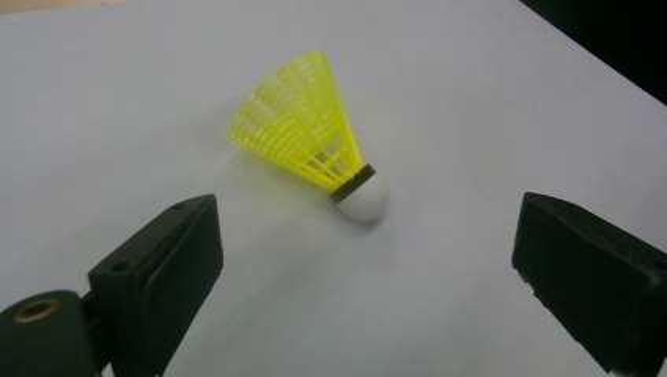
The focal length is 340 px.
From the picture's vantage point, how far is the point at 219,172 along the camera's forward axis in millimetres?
180

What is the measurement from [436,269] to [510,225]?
0.064m

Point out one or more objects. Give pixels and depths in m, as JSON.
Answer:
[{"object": "yellow shuttlecock", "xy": [315, 131], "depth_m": 0.159}]

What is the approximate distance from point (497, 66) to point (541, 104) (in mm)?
50

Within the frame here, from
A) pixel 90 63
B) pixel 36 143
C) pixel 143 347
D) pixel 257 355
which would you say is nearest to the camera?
pixel 143 347

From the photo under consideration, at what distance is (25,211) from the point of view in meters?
0.148

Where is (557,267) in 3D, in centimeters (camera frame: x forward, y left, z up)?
(7.3, -4.8, -1.7)

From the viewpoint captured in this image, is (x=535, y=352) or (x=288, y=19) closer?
(x=535, y=352)

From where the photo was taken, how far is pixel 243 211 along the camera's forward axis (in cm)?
17.1

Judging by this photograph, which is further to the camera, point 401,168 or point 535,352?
point 401,168

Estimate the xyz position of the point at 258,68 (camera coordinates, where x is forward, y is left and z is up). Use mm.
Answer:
(229, 51, 81)

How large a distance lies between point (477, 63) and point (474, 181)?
0.134 meters

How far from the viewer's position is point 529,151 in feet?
0.815

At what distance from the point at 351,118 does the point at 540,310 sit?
154 mm

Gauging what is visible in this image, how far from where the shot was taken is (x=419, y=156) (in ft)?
0.722

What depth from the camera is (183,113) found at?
0.639 feet

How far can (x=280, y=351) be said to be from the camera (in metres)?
0.141

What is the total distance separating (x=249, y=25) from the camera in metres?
0.251
